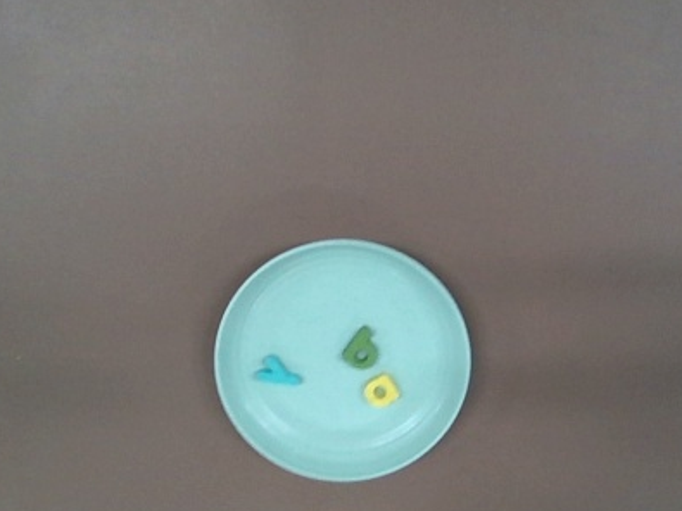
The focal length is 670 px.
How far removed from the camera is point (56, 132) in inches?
20.41

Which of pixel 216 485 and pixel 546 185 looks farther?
pixel 216 485

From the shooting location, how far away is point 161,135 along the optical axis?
1.688 feet

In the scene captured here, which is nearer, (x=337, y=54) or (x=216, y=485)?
(x=337, y=54)

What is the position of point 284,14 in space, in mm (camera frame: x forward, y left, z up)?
(494, 40, 170)

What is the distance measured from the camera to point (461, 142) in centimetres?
50.3

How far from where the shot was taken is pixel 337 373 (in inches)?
21.16

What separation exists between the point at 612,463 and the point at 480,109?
31.4 cm

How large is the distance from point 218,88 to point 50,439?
0.325 metres

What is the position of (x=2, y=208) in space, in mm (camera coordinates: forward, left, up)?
(531, 261, 36)

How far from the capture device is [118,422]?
56.0 centimetres

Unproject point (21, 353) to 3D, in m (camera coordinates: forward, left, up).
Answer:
(0.553, 0.262, -0.081)

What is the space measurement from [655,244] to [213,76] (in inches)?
14.06

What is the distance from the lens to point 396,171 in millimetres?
510

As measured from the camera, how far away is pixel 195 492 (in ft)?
1.867

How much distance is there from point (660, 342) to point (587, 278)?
0.082 m

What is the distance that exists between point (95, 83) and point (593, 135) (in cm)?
36.9

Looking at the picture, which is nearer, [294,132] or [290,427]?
[294,132]

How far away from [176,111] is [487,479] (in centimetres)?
38.8

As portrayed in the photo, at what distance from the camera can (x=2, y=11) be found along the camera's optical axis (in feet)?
1.656

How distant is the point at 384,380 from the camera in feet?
1.747

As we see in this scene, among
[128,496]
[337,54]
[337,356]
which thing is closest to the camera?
[337,54]

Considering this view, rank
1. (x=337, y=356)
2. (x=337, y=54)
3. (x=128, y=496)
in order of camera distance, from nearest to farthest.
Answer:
1. (x=337, y=54)
2. (x=337, y=356)
3. (x=128, y=496)
